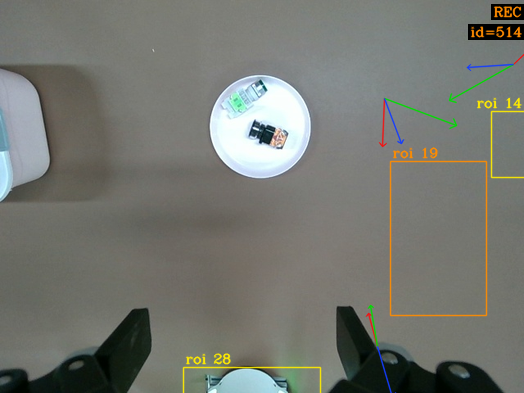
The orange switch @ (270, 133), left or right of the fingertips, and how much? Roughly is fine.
3 cm right
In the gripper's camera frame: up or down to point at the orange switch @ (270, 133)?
up
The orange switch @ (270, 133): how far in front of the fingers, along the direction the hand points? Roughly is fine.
43 cm
